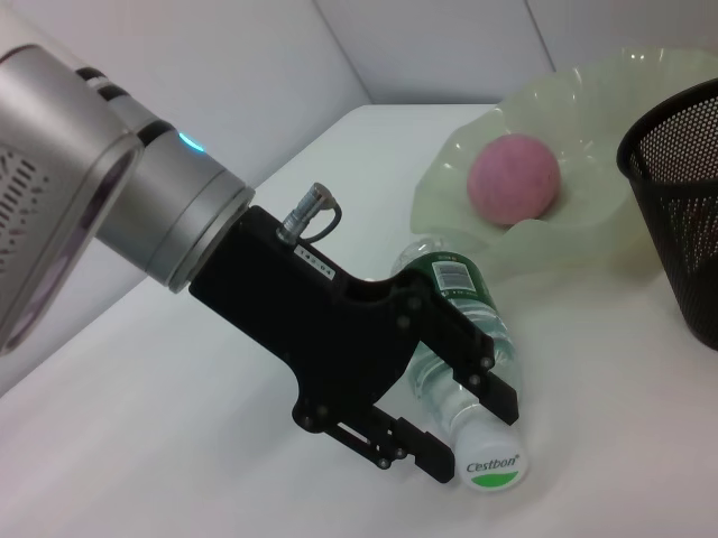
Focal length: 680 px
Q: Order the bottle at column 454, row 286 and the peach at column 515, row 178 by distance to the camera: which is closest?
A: the bottle
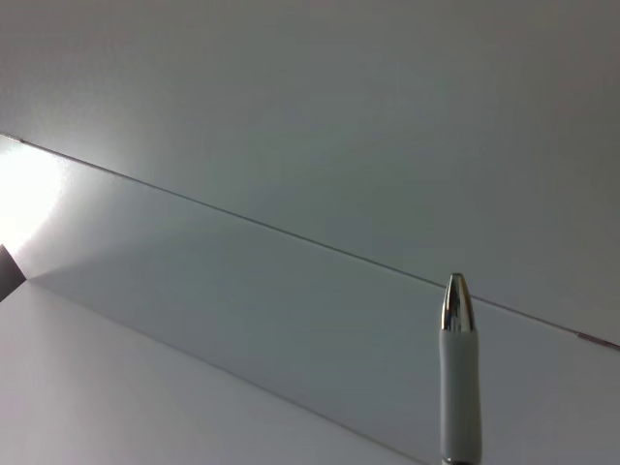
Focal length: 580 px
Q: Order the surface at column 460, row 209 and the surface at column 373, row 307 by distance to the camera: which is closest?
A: the surface at column 460, row 209
